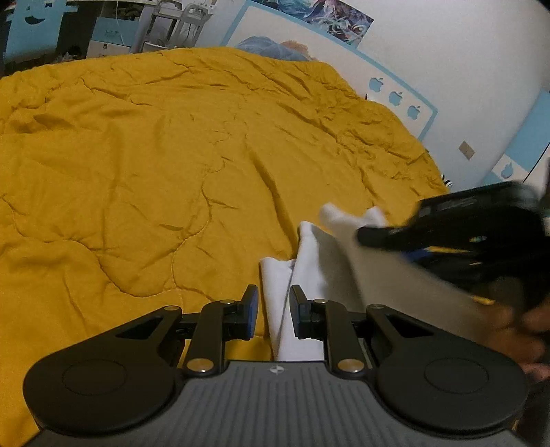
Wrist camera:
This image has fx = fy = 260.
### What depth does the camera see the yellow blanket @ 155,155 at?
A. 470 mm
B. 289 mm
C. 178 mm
B. 289 mm

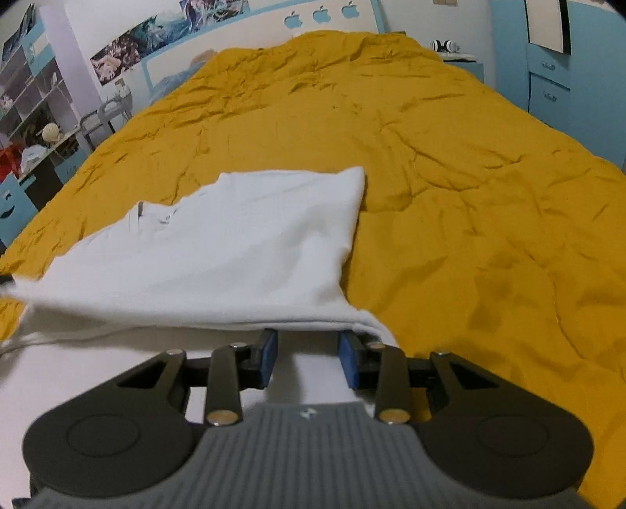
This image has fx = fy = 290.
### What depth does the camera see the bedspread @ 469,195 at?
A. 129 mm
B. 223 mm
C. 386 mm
B. 223 mm

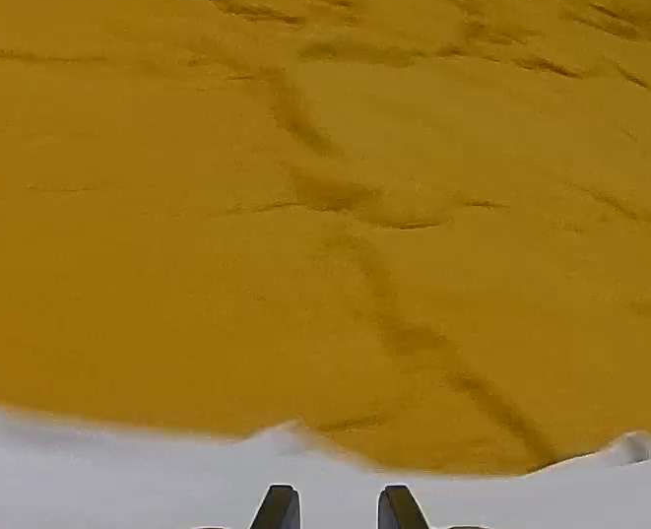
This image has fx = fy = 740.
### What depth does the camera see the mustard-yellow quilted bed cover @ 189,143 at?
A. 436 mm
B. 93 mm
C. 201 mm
A. 436 mm

